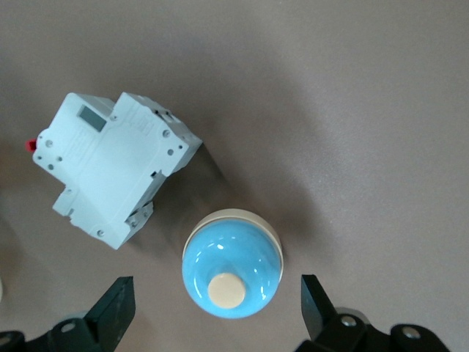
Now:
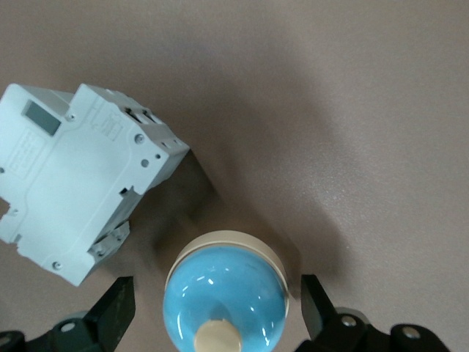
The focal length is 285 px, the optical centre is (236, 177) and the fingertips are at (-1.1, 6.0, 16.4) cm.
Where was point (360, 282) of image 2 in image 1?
[342, 251]
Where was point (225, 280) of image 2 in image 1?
[231, 245]
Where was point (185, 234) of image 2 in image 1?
[198, 212]
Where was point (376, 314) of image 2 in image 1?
[355, 277]
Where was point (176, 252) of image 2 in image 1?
[191, 227]
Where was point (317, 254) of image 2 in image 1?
[306, 228]
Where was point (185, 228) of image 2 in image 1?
[198, 207]
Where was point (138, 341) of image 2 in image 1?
[158, 301]
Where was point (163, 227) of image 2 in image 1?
[180, 207]
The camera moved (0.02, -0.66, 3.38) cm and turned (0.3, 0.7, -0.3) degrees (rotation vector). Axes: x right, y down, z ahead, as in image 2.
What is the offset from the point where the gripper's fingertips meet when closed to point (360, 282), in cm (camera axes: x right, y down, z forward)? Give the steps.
Same point in image 1: (342, 251)
Lens distortion: small
Without the rotation = (342, 251) rotated by (-0.3, -0.7, 0.3) degrees = (338, 253)
Parallax in y = 253 - 282 = -29 px
Pixels from centre = 253 - 177 = 76 px
Depth = (focal length * move down - pixels from centre * move ahead) / parallax = (285 * (-0.66) - 76 * 3.38) / (-29) = (-188.1 - 256.88) / (-29) = -444.98 / (-29) = 15.3 cm
Right of the camera ~ 6.8 cm
Down from the camera ~ 5.7 cm
Offset = (right, down, depth) - fingertips = (6.8, 5.7, 15.3) - (-1.1, 6.0, 16.4) = (7.9, -0.3, -1.1) cm
Would the fingertips close on that exact spot? no
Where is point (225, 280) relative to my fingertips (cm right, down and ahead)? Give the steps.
Same point in image 1: (231, 245)
Lens distortion: small
Without the rotation = (231, 245) rotated by (-0.3, -0.7, 0.3) degrees = (227, 247)
Parallax in y = 247 - 280 = -33 px
Pixels from centre = 247 - 177 = 70 px
Depth = (focal length * move down - pixels from centre * move ahead) / parallax = (285 * (-0.66) - 70 * 3.38) / (-33) = (-188.1 - 236.6) / (-33) = -424.7 / (-33) = 12.9 cm
Right of the camera = (x - centre x) * depth / focal length = (225 - 236) * 12.9 / 285 = -0.5 cm
Down from the camera = (y - centre y) * depth / focal length = (280 - 177) * 12.9 / 285 = 4.7 cm
Offset = (right, down, depth) - fingertips = (-0.5, 4.7, 12.9) - (-1.1, 6.0, 16.4) = (0.6, -1.3, -3.5) cm
Would the fingertips close on that exact spot? maybe
